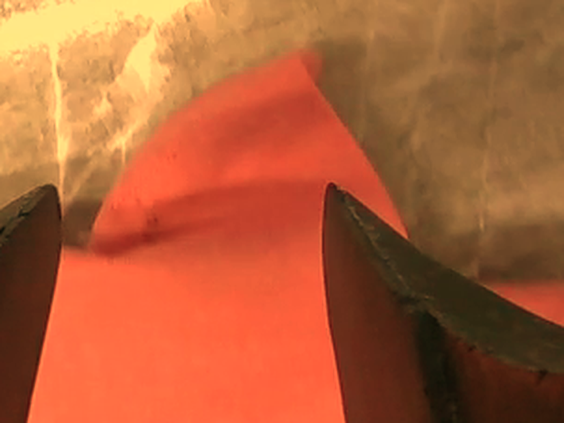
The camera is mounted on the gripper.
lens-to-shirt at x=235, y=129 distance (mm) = 192
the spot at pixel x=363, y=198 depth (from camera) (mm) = 195
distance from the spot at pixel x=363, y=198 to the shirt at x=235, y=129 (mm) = 38
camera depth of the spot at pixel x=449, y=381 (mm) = 71
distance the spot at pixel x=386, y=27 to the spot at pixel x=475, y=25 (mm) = 22
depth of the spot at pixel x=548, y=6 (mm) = 180
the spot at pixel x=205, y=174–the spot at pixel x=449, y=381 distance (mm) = 131
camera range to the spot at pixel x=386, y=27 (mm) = 186
